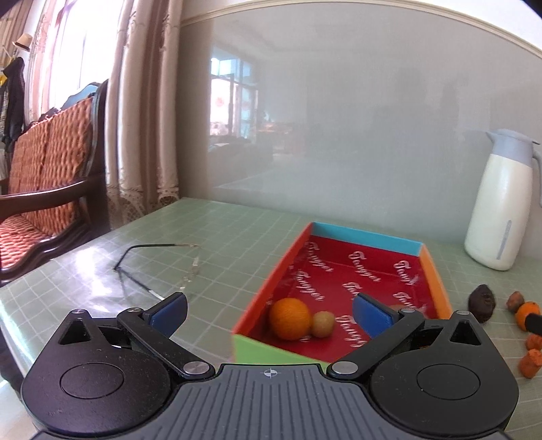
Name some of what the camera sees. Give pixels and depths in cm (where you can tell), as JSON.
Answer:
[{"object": "red-lined box", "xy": [366, 237], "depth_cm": 33.1}, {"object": "orange cushion", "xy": [51, 176]}, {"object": "small tan fruit", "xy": [322, 324], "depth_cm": 21.4}]

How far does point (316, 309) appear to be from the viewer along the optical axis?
0.262 m

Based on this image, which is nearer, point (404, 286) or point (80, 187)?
point (404, 286)

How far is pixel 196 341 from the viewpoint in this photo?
211 millimetres

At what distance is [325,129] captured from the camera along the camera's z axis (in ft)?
1.667

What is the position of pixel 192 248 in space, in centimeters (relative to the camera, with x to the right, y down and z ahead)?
(-12.1, 2.1, 37.6)

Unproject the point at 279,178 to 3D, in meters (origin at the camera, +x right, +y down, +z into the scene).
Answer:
(0.020, -0.131, 0.586)

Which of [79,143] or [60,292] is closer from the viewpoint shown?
[60,292]

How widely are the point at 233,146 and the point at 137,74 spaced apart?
32.8 centimetres

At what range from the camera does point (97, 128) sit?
583 mm

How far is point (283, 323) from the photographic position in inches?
7.98

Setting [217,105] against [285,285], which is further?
[217,105]

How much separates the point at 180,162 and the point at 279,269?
565 millimetres

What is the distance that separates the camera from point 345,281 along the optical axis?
31.6cm

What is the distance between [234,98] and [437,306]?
59.3 cm

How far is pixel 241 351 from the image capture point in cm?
15.3

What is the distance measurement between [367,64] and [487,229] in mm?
411

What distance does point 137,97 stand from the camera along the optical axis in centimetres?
50.4
